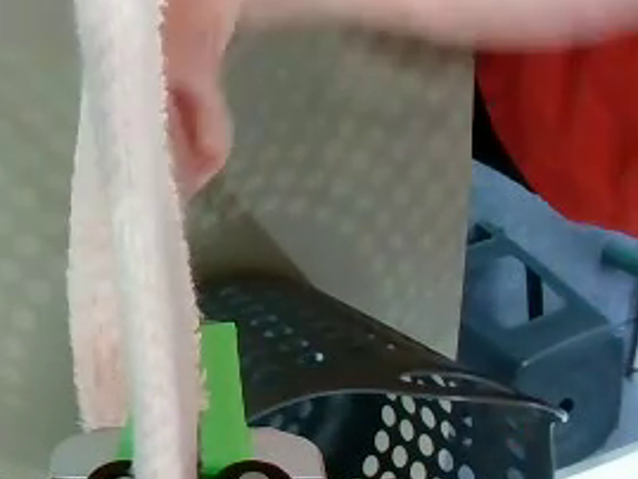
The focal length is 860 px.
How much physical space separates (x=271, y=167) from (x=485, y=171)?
123.8cm

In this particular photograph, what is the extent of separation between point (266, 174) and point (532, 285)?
47.95 inches

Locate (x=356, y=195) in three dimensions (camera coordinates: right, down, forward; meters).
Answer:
(0.026, -0.029, 0.567)

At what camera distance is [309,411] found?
1.976ft

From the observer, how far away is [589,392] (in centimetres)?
140.9

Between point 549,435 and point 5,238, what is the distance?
1.073ft

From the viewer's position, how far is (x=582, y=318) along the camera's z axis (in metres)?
1.412

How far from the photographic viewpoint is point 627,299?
2019mm

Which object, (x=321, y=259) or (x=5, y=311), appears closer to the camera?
(x=5, y=311)

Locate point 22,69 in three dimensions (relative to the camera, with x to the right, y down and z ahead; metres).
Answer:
(-0.165, -0.095, 0.452)

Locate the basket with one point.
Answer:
(397, 397)

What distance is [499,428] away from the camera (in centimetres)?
48.1

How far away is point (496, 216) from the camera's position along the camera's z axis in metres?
1.762

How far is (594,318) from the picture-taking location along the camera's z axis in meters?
1.407

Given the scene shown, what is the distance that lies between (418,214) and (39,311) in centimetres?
26.3

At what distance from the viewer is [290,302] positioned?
1.590 feet
